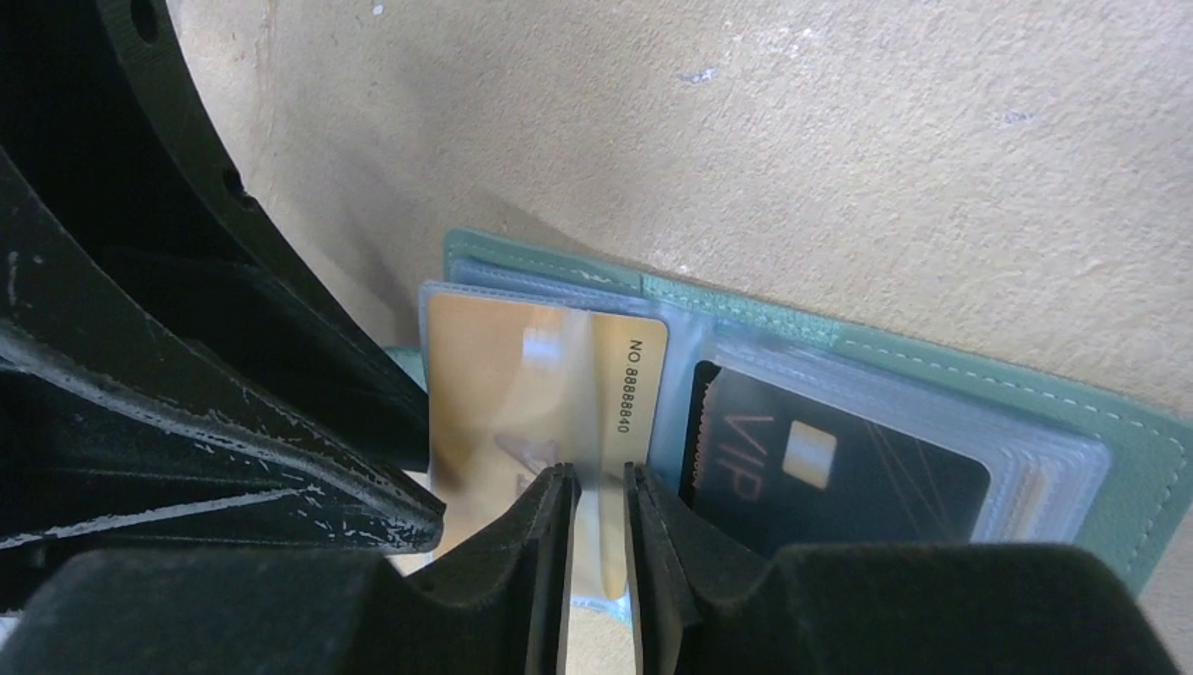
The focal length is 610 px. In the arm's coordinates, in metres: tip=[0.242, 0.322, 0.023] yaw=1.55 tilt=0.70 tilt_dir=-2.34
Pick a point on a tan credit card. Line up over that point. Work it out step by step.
Tan credit card: at (545, 371)
Where the gripper would land: (614, 480)
Offset right in the image: about -0.016 m
Offset up in the image: about 0.028 m
Image right, in the arm's axes = (cos(yaw), sin(yaw)) = (cos(1.55), sin(1.55)) = (0.021, 1.000)
Image up, in the arm's axes = (-sin(yaw), cos(yaw)) = (-1.000, 0.021)
Move = offset right * image right + offset up * image up = -0.016 * (0.021, 1.000) + 0.028 * (-1.000, 0.021) = (-0.028, -0.015) m
Goal = tip + move = (0.242, 0.322) + (-0.028, -0.015) = (0.214, 0.307) m
Length of the move = sqrt((-0.028)^2 + (-0.015)^2) = 0.032 m
Lined up before the move (within 0.02 m)? 0.032 >= 0.02, so no
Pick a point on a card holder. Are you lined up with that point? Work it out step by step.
Card holder: at (1107, 481)
Where the gripper would land: (614, 480)
Offset right in the image: about 0.094 m
Offset up in the image: about 0.026 m
Image right, in the arm's axes = (cos(yaw), sin(yaw)) = (cos(1.55), sin(1.55)) = (0.021, 1.000)
Image up, in the arm's axes = (-sin(yaw), cos(yaw)) = (-1.000, 0.021)
Move = offset right * image right + offset up * image up = 0.094 * (0.021, 1.000) + 0.026 * (-1.000, 0.021) = (-0.024, 0.095) m
Goal = tip + move = (0.242, 0.322) + (-0.024, 0.095) = (0.218, 0.417) m
Length of the move = sqrt((-0.024)^2 + 0.095^2) = 0.098 m
Lined up (within 0.02 m)? 0.098 >= 0.02, so no
